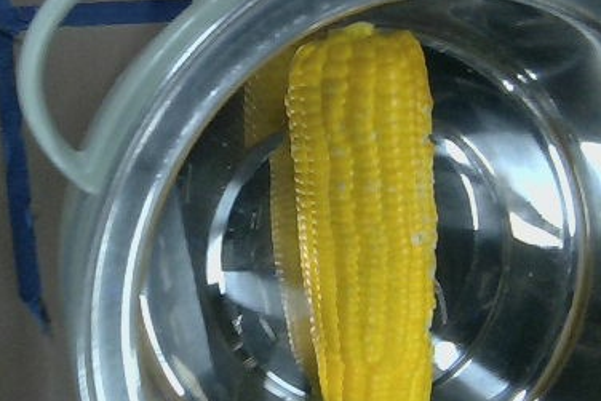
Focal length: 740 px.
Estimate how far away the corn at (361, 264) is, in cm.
24.3
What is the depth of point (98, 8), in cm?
32.1
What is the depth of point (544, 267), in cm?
32.2
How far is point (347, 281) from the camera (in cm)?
24.5
